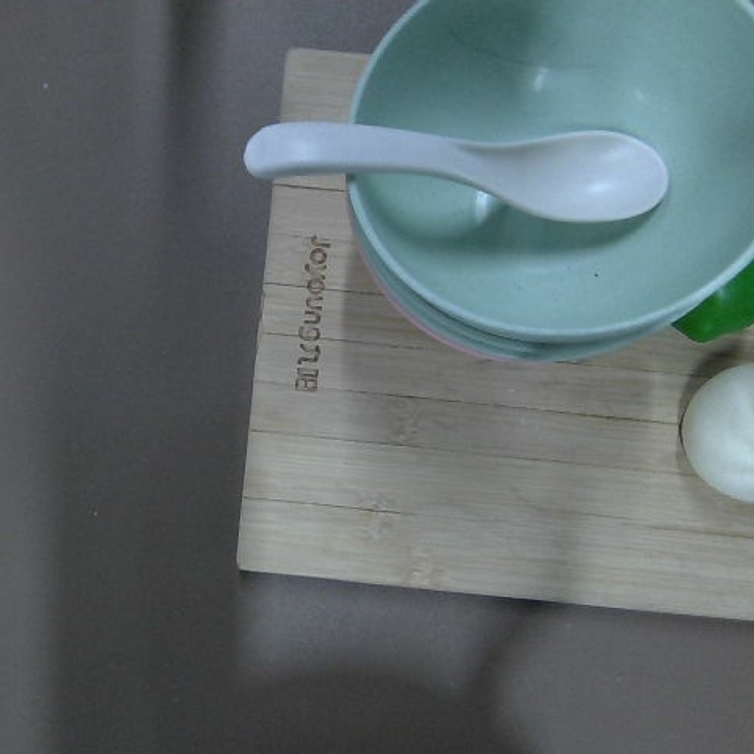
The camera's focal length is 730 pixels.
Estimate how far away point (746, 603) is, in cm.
32.8
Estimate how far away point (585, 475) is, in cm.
32.8
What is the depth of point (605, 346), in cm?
23.1
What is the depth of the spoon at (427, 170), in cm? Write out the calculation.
Actual size ≈ 14.9 cm
Endpoints: (246, 165), (666, 178)
Apparent size = √((666 − 246)² + (178 − 165)²) = 420 px
Distance from the camera = focal length × actual size ÷ apparent size = 730 × 14.9 ÷ 420 = 25.9 cm
